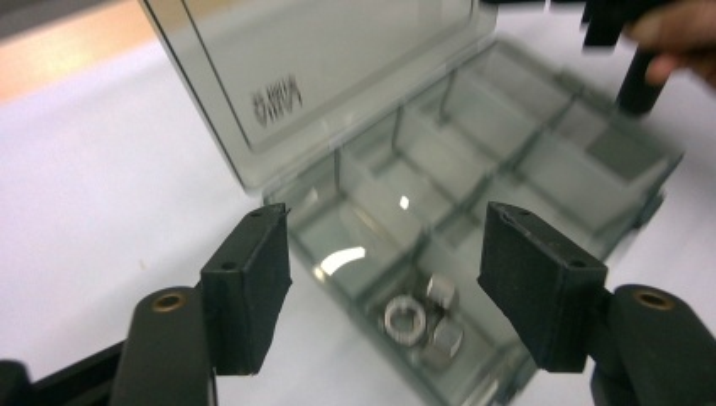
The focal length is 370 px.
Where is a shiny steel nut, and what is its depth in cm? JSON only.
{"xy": [441, 286], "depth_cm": 17.7}
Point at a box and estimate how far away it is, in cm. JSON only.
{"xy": [389, 117], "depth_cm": 21.0}
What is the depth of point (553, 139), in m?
0.202
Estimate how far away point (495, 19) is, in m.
0.243
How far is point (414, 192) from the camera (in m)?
0.227
